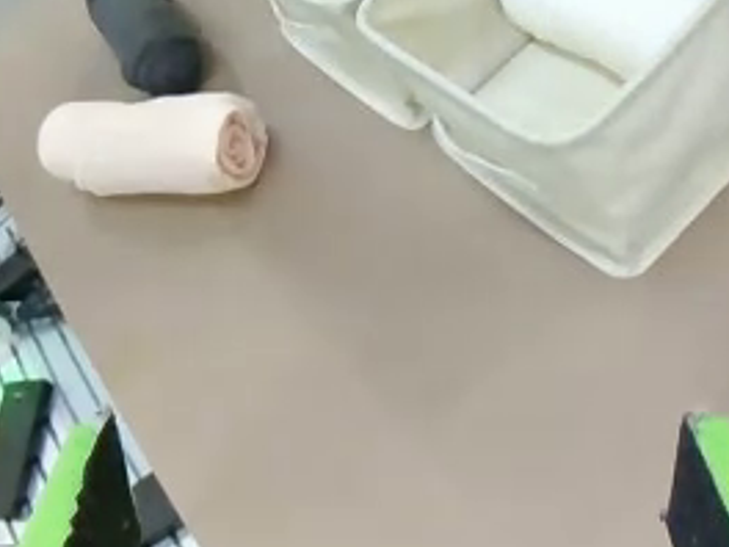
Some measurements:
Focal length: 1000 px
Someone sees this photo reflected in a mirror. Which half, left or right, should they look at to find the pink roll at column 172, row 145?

Right.

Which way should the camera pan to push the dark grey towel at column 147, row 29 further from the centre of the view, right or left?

Right.

